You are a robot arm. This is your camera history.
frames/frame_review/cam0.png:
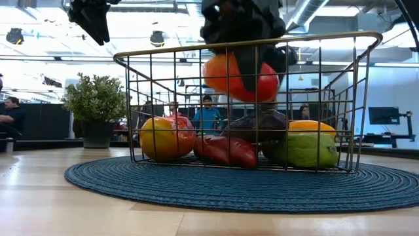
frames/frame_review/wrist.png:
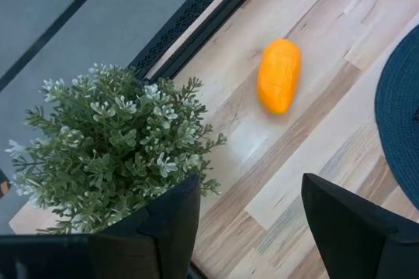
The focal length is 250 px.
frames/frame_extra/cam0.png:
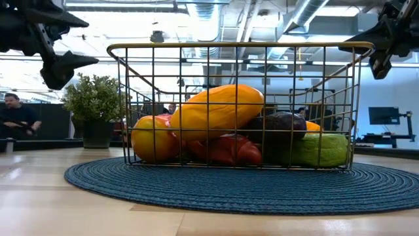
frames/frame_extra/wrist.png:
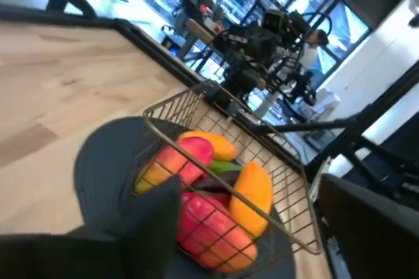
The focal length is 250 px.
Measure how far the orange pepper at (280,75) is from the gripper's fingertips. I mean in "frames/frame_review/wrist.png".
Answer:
26.3 cm.
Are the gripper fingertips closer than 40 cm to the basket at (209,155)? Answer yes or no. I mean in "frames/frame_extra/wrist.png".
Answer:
Yes.
